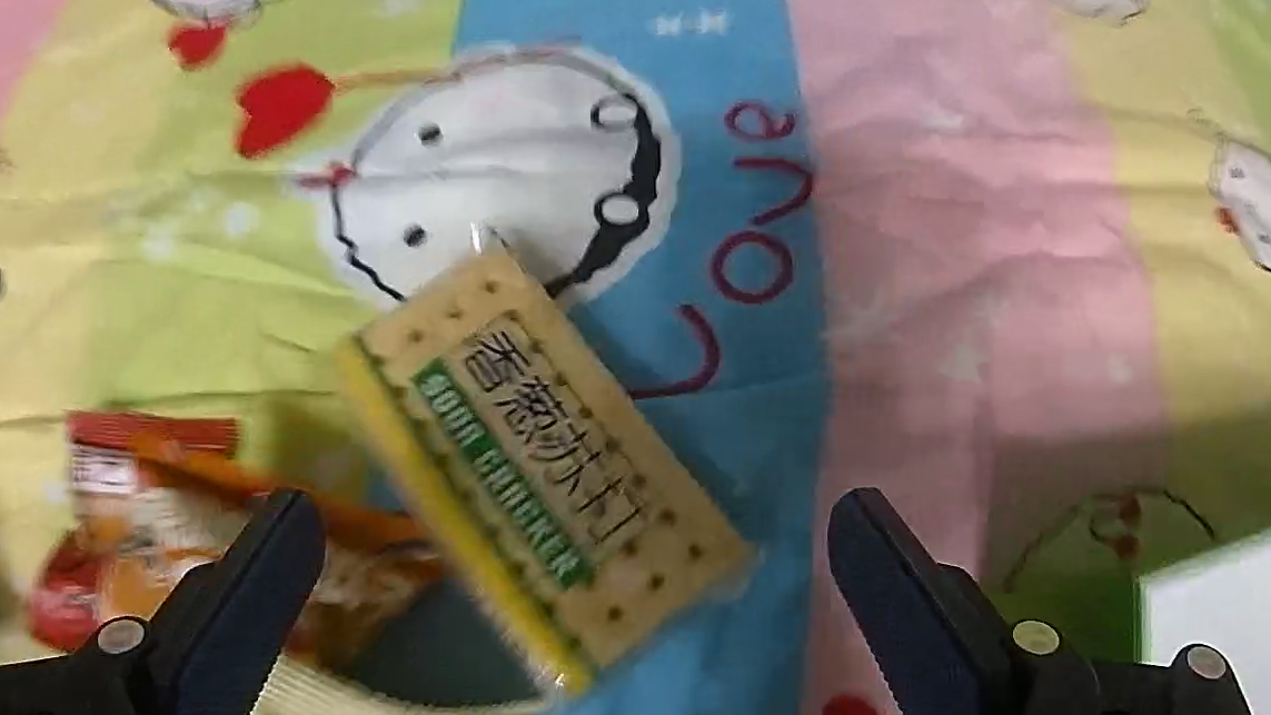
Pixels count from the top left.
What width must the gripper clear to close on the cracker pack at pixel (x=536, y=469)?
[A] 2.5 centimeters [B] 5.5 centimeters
B

